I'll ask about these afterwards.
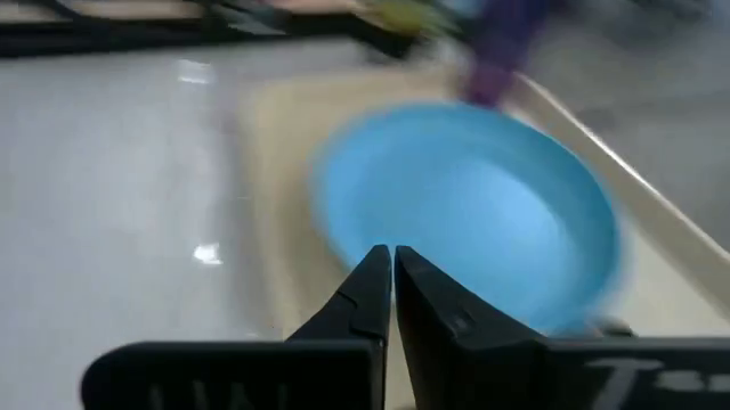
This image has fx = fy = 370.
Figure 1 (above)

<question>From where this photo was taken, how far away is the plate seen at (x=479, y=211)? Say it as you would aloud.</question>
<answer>Three hundred twenty-five millimetres</answer>
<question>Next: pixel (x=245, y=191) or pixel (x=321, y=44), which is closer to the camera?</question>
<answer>Pixel (x=245, y=191)</answer>
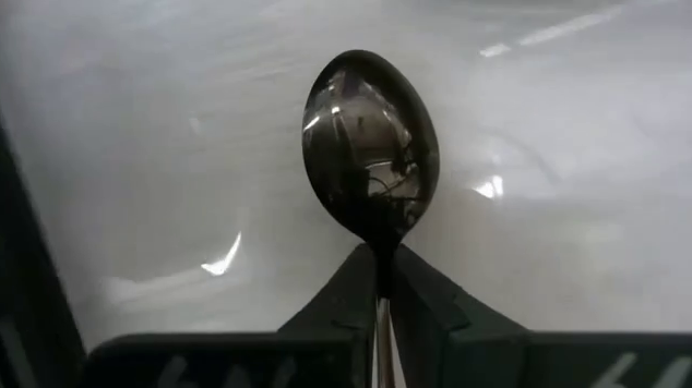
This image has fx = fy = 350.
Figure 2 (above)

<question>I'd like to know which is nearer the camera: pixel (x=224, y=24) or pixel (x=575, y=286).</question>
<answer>Pixel (x=224, y=24)</answer>
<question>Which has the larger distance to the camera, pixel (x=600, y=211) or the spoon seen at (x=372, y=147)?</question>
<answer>Pixel (x=600, y=211)</answer>
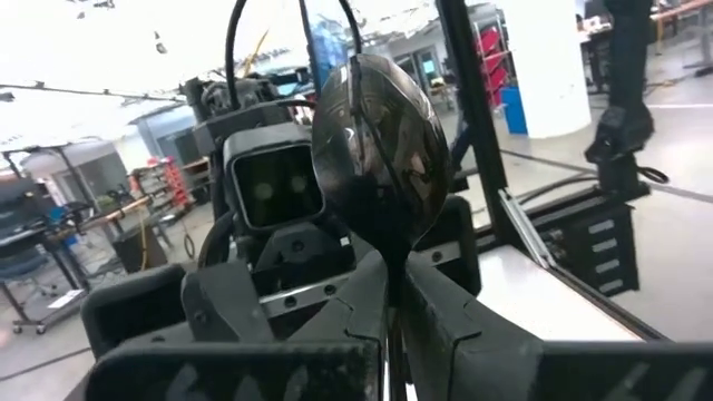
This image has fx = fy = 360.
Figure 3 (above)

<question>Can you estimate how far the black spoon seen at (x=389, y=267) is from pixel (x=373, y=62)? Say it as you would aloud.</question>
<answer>Fifty-four millimetres</answer>
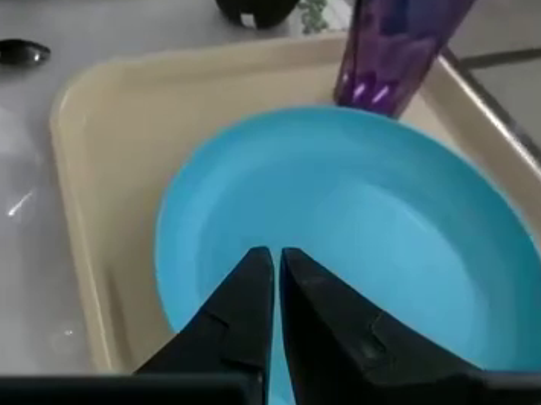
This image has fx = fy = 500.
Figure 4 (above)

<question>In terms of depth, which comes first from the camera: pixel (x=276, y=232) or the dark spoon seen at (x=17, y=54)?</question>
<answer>Pixel (x=276, y=232)</answer>
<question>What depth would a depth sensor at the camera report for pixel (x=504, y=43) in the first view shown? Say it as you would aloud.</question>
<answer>Three hundred sixty-nine millimetres</answer>
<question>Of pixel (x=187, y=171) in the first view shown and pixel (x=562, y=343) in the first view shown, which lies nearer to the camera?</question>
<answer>Pixel (x=562, y=343) in the first view shown</answer>
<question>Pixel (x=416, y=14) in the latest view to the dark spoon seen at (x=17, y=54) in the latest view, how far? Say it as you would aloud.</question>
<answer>Three hundred thirty-eight millimetres</answer>
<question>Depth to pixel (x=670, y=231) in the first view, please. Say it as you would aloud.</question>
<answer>Three hundred twenty-seven millimetres</answer>
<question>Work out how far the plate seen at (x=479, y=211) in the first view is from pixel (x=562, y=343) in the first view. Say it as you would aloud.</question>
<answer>Three hundred one millimetres</answer>
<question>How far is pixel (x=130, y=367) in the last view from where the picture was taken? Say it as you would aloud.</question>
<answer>Two hundred eighty-eight millimetres</answer>
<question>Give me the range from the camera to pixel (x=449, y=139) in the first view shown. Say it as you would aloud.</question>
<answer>Three hundred seventy-one millimetres</answer>
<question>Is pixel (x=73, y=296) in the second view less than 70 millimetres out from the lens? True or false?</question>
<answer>False</answer>
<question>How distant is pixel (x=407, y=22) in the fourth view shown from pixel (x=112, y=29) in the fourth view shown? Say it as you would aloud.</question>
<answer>Two hundred eighty-four millimetres</answer>
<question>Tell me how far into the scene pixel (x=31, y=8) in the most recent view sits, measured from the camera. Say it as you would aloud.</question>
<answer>Four hundred seventy-nine millimetres</answer>
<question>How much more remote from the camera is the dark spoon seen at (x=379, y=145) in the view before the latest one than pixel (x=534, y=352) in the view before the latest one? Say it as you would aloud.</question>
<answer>Fifty-four millimetres</answer>
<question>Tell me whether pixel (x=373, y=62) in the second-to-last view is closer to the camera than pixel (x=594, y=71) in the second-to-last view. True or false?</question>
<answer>True</answer>
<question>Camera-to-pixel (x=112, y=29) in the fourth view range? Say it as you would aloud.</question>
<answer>Four hundred seventy-seven millimetres</answer>
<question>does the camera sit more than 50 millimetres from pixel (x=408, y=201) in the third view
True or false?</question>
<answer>True</answer>
